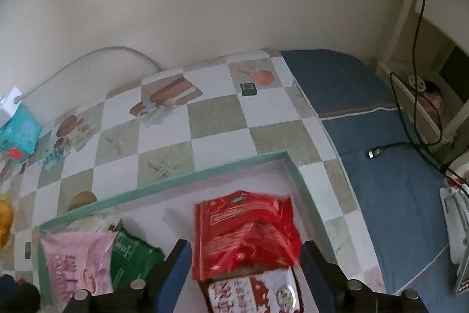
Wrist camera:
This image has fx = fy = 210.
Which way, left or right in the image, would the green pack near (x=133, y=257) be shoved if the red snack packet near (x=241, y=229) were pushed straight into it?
left
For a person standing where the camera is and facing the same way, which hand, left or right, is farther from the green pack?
right
